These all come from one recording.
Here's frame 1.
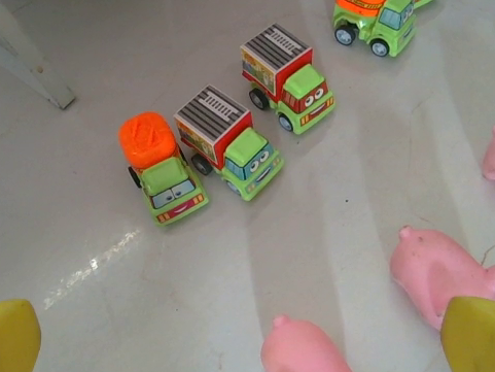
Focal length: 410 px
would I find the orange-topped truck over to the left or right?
Left

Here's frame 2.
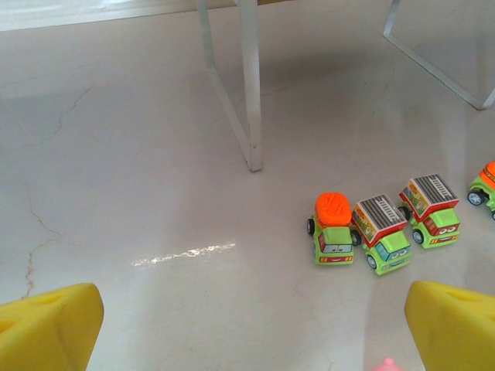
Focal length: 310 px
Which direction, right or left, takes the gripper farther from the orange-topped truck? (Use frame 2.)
Left

